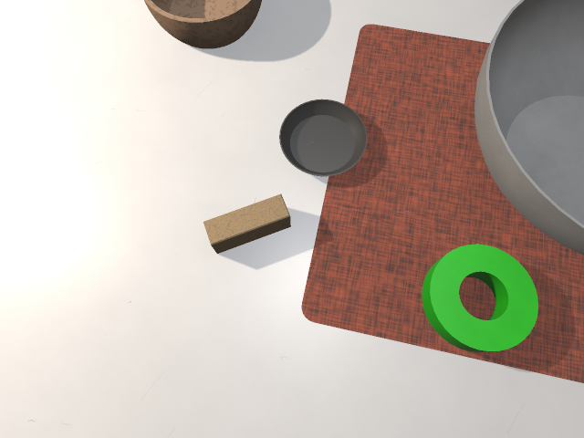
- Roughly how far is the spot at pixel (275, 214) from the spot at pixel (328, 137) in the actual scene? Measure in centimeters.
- 9 cm.
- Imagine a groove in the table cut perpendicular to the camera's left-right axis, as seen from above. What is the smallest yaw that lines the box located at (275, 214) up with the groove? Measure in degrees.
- 71 deg.
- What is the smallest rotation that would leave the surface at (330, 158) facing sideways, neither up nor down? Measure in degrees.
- 90 deg.
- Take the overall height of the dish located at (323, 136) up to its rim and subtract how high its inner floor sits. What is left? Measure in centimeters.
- 1 cm.
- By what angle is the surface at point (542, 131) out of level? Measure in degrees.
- 0 deg.
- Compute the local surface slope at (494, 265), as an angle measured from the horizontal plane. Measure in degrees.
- 0 deg.
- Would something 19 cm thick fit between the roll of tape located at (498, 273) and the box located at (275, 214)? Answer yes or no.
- No.
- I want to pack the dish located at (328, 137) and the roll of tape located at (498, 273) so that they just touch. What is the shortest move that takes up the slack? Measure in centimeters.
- 9 cm.
